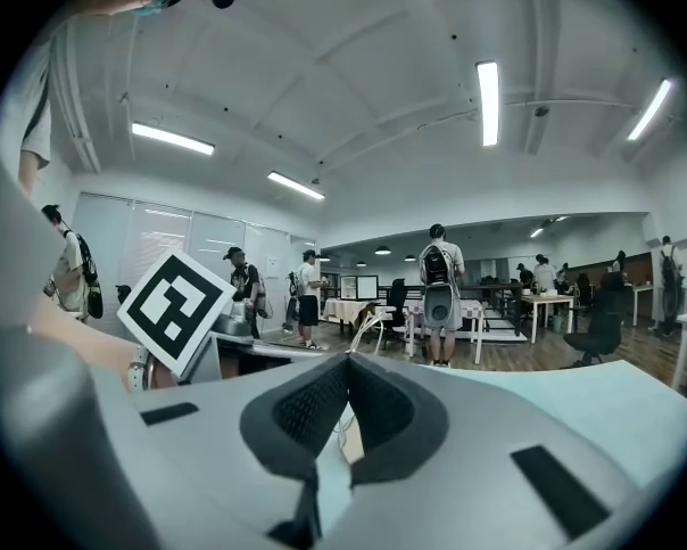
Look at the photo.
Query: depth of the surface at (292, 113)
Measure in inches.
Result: Approximately 81.7 in.
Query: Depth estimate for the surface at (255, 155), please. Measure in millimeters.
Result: Approximately 2863 mm.
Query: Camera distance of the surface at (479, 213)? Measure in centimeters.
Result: Approximately 253.4 cm.
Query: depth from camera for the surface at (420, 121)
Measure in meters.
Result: Approximately 2.117 m.
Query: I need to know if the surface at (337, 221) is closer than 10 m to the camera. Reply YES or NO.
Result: YES.
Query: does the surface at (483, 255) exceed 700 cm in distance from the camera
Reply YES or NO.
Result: NO.
